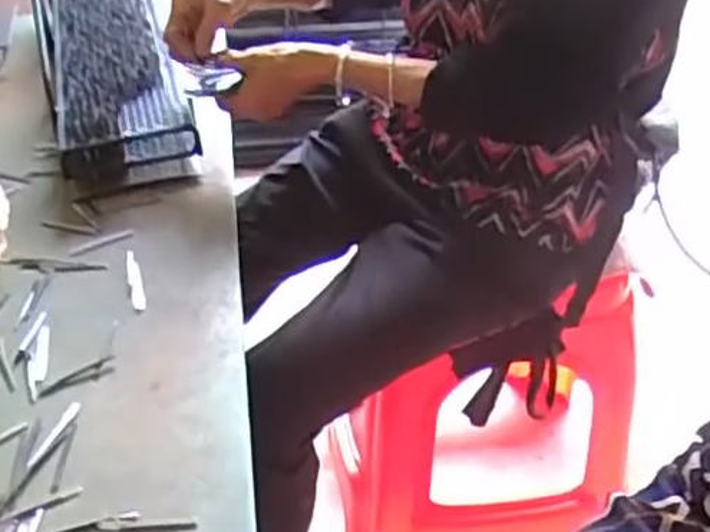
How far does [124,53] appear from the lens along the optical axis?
1062mm

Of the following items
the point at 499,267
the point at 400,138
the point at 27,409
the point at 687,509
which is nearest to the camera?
the point at 687,509

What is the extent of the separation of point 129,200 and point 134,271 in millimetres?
155

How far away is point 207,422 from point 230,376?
0.180 feet

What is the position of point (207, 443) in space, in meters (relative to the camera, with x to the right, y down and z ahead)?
(-0.110, 0.132, 0.636)

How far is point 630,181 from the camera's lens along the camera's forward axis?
93.4 cm

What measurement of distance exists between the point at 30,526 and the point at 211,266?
0.321m

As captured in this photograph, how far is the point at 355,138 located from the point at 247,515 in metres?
0.622

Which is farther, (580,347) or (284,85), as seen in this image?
(580,347)

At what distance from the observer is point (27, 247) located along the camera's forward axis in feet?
2.776

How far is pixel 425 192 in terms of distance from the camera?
0.936 metres

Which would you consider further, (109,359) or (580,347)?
(580,347)

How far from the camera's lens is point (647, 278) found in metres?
1.034

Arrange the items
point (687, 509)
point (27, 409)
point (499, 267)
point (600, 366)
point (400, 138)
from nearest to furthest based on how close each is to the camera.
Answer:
point (687, 509)
point (27, 409)
point (499, 267)
point (400, 138)
point (600, 366)

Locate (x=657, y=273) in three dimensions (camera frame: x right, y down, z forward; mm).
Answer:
(340, 9, 1031)

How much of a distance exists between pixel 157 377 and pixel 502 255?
0.372m

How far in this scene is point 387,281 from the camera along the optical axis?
866mm

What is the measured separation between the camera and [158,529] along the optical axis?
1.867 ft

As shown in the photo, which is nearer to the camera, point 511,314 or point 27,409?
point 27,409

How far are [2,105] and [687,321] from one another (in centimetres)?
93.1

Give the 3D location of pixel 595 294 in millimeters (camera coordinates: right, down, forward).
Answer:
(269, 33, 1017)

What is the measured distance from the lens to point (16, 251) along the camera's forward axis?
2.744 feet

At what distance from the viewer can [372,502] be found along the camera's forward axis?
3.985 feet
